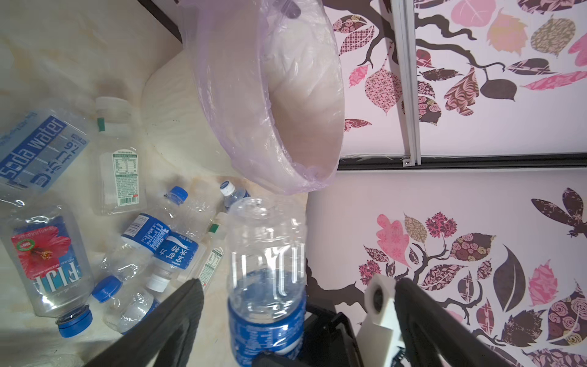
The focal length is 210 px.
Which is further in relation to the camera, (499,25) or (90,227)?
(499,25)

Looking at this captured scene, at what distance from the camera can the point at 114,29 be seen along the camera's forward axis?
33.8cm

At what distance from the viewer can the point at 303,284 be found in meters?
0.16

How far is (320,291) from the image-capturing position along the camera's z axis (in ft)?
2.66

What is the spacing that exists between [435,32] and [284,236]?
44.9 cm

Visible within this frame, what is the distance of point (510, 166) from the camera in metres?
0.65

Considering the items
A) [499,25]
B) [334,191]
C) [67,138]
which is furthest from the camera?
[334,191]

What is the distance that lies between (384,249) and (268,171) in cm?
66.0

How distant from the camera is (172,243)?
1.202 feet

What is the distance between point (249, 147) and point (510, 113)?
2.107 feet

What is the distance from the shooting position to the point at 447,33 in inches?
14.59

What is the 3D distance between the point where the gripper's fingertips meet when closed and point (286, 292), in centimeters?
6.3

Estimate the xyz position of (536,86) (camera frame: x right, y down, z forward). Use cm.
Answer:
(49.6, -17.0, 42.3)

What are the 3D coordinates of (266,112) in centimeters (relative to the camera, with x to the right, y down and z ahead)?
(-3.1, -5.9, 20.6)

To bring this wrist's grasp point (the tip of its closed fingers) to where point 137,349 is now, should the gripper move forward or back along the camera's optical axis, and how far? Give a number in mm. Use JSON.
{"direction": "back", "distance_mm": 35}

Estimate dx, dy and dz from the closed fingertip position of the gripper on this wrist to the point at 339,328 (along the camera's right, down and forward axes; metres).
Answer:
(0.043, 0.094, 0.113)

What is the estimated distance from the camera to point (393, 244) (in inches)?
29.29

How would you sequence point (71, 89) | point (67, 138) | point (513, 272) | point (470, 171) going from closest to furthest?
point (67, 138) → point (71, 89) → point (513, 272) → point (470, 171)

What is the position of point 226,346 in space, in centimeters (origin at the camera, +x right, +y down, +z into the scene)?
(-18.1, 41.3, 52.5)

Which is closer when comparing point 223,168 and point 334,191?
point 223,168

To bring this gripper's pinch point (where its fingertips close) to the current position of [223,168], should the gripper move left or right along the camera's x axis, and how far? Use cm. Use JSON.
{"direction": "left", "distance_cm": 11.5}

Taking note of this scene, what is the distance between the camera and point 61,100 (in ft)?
0.94

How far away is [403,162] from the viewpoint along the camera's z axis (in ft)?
2.59

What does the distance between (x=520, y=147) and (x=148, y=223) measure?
95.5 cm

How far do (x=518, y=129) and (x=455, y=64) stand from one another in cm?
30.9

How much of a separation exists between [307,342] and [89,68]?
1.522 feet

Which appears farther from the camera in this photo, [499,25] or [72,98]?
[499,25]
